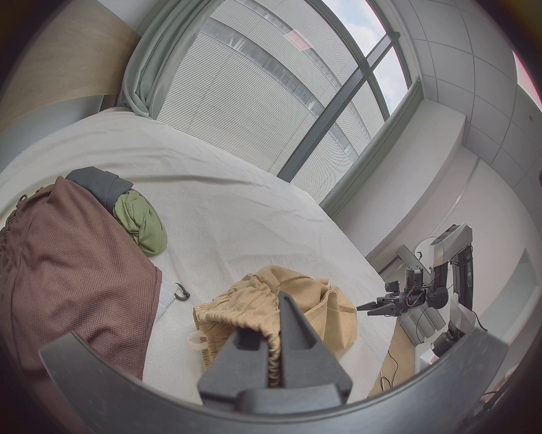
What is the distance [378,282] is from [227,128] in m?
1.578

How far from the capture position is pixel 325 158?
154.5 centimetres

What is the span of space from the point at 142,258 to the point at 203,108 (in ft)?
3.743

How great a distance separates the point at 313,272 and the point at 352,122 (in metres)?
1.732

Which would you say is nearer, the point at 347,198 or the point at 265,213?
the point at 265,213

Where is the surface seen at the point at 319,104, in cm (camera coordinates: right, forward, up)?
(48.6, 119.1, 111.6)

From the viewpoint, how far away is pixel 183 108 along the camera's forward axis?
796 mm

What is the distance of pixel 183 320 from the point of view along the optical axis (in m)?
0.167

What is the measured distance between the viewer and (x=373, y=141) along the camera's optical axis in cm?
151.0

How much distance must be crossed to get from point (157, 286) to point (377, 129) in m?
2.488

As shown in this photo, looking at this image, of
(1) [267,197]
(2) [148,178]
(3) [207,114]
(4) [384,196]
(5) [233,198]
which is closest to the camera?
(2) [148,178]

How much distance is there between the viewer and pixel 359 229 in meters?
1.882

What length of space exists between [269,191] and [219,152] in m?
0.476

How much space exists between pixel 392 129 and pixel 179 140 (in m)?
2.402

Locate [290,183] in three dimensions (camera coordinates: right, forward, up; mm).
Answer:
(224, 1574, 371)

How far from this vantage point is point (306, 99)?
3.655 feet

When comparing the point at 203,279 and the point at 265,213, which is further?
the point at 265,213

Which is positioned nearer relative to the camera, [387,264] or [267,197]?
[267,197]

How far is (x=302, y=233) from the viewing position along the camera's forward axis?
66.7 cm

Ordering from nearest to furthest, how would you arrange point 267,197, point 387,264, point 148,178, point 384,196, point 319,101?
point 148,178
point 267,197
point 319,101
point 384,196
point 387,264

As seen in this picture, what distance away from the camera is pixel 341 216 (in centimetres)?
210.8

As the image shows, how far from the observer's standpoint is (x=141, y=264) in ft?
0.547

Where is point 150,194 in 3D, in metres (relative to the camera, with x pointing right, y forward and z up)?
(-0.296, 0.298, 0.057)
